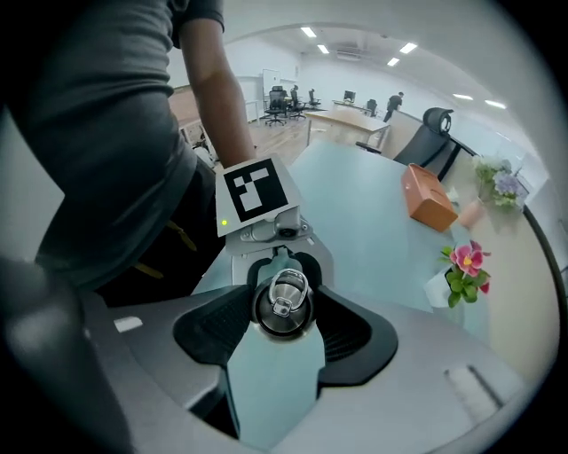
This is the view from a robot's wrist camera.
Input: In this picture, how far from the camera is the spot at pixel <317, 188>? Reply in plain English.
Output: The spot at pixel <317, 188> sits about 39.4 centimeters away.
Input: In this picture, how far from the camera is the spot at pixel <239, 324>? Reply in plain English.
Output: The spot at pixel <239, 324> sits about 7.2 centimeters away.
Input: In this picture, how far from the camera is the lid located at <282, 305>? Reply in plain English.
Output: The lid located at <282, 305> sits about 8.2 centimeters away.
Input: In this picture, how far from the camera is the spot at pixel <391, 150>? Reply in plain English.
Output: The spot at pixel <391, 150> sits about 131.7 centimeters away.
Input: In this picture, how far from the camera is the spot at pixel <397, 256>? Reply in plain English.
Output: The spot at pixel <397, 256> sits about 25.2 centimeters away.
